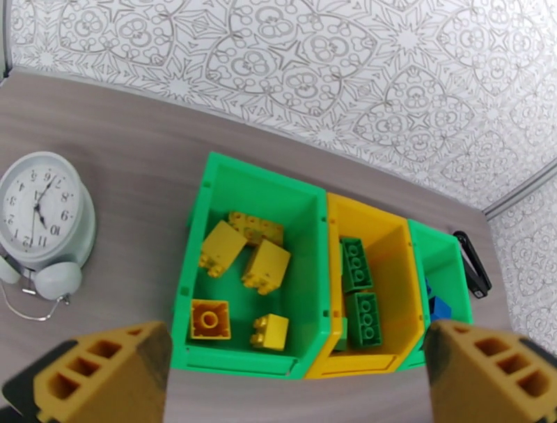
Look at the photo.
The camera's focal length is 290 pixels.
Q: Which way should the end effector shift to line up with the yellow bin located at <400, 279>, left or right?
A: Right.
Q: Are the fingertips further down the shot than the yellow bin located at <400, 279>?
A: Yes.
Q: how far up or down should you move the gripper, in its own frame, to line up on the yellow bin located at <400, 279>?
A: Down 0.136 m.
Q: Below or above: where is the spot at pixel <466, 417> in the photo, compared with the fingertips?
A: Below.
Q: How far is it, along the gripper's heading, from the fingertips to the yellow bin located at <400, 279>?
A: About 0.174 m.
